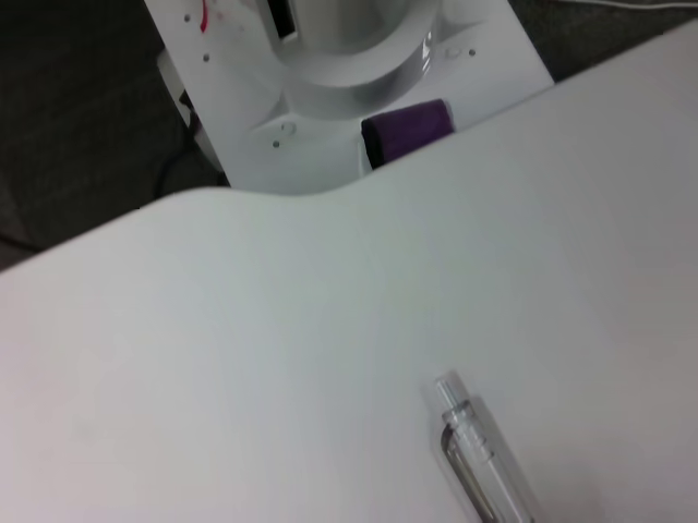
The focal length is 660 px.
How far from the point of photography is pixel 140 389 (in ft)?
0.778

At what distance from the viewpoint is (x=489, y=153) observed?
0.246 metres

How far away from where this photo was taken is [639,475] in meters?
0.226

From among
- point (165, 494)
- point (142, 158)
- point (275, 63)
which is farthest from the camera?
point (142, 158)

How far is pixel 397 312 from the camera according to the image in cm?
23.8

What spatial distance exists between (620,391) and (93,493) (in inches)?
7.33

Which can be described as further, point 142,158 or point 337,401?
point 142,158

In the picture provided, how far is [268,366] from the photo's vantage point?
0.776 feet

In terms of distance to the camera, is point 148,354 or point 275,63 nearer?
point 148,354

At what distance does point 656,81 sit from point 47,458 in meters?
0.259

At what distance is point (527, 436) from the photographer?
0.751 ft

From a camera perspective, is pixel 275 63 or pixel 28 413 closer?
pixel 28 413

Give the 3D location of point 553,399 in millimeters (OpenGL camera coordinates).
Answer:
(69, -47, -231)

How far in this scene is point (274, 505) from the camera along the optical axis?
22.8 cm

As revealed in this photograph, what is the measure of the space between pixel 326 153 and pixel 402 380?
58.1 centimetres

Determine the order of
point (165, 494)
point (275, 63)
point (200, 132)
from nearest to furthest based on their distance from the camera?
point (165, 494), point (275, 63), point (200, 132)

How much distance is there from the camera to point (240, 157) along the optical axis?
2.593 ft

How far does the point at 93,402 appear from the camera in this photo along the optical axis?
23.7cm

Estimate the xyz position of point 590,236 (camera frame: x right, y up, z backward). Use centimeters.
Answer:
(8.5, 0.9, -24.0)

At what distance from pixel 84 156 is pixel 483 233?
36.54 inches

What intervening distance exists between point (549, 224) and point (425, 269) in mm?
48

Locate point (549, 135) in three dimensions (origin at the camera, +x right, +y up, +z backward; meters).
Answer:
(0.072, 0.047, -0.246)

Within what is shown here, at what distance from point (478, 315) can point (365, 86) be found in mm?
519
